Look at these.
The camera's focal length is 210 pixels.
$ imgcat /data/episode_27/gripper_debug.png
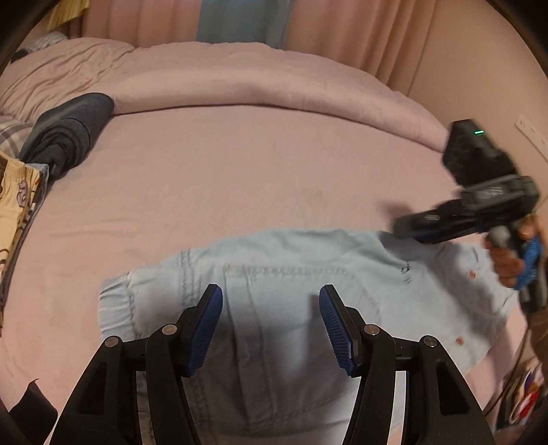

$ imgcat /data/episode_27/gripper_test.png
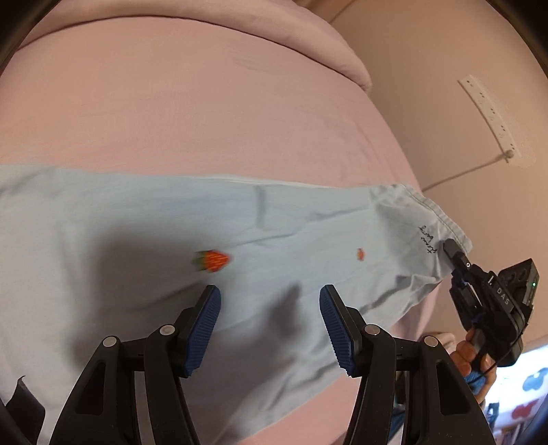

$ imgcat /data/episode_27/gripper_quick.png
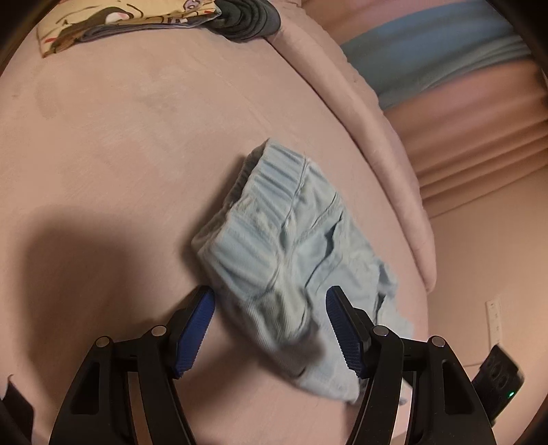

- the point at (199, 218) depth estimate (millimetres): 140
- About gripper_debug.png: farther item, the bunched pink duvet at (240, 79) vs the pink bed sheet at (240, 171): bunched pink duvet
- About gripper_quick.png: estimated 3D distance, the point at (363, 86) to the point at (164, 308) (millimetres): 1181
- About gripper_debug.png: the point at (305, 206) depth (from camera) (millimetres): 250
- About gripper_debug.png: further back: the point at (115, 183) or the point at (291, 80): point at (291, 80)
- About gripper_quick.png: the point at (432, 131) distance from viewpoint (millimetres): 970
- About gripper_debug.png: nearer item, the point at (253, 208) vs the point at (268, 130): point at (253, 208)
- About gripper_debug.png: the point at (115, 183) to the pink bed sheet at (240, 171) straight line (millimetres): 173
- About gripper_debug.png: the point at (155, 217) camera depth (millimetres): 197
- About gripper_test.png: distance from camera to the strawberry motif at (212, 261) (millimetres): 141
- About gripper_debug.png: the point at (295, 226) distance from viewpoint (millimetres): 227
